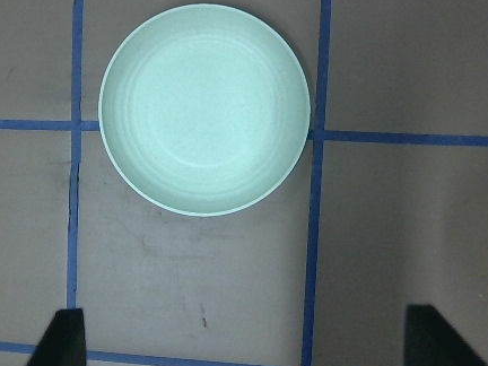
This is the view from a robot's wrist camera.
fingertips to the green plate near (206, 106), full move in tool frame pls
7 millimeters to the left, 44 millimeters up, 360 millimeters forward

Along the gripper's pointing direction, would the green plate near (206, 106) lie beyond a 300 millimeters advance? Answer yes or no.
Yes

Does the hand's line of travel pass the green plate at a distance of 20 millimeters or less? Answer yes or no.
No

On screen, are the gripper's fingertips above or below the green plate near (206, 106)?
Below

